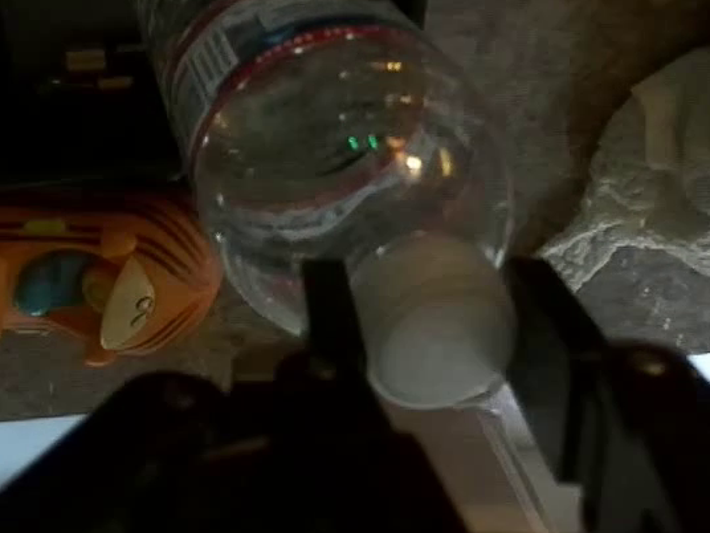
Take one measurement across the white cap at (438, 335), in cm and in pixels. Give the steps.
True span ≈ 3.0 cm
Edges: (422, 235), (451, 408)
Span in pixels = sqrt((451 - 422)^2 + (408 - 235)^2) = 175 px
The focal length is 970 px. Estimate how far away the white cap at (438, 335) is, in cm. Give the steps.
Depth = focal length * true span / span in pixels = 970 * 3.0 / 175 = 16.6 cm
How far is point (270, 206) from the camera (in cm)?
19.2
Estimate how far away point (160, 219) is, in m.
0.39
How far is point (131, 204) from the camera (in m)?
0.39
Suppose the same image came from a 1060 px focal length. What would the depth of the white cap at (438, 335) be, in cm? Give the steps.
Depth = focal length * true span / span in pixels = 1060 * 3.0 / 175 = 18.2 cm
